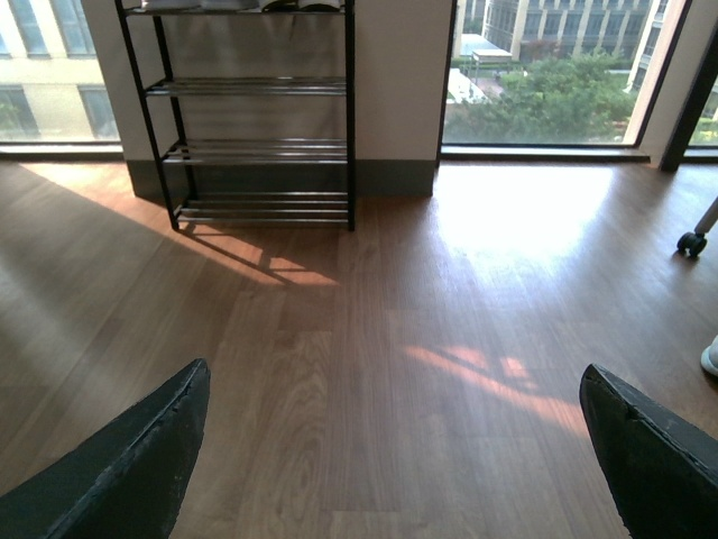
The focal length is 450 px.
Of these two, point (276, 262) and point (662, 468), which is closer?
point (662, 468)

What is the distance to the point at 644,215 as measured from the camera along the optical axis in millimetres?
1353

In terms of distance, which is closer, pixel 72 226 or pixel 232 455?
pixel 232 455

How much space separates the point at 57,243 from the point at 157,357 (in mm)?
599

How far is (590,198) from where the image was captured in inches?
57.56

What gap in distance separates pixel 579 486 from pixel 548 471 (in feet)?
0.141

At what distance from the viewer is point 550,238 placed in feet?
4.029

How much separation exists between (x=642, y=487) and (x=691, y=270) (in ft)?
4.146

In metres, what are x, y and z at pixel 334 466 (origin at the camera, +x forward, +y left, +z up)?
(0.643, 0.035, -0.277)

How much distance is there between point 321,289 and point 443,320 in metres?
0.283

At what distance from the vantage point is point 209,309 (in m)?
0.944

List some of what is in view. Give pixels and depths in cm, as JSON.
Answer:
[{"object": "chair caster", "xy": [691, 241], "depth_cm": 114.2}]

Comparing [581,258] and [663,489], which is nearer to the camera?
[663,489]

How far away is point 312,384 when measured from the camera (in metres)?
0.772

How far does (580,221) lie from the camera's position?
131.7 centimetres

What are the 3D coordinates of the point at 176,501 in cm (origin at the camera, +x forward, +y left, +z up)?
(8.4, 3.5, -4.3)

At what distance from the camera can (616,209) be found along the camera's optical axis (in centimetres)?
138.6

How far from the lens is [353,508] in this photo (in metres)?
0.594
